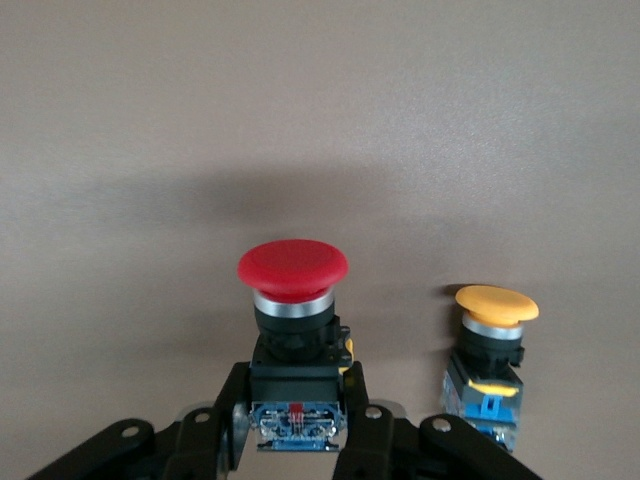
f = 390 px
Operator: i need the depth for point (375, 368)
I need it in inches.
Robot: roughly 8.8 inches
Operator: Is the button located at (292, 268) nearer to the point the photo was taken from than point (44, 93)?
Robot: yes
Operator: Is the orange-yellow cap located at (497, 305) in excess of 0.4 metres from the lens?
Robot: no
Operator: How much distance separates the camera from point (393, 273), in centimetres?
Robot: roughly 21.2 centimetres
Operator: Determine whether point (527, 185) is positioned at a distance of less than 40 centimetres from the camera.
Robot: yes
